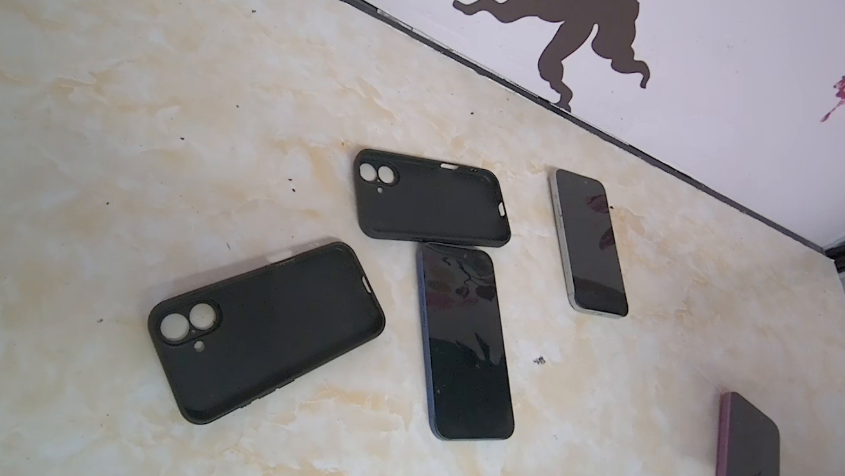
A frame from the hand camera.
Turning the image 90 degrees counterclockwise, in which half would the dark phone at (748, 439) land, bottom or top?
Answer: Top.
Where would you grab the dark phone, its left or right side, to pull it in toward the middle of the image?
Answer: Left.
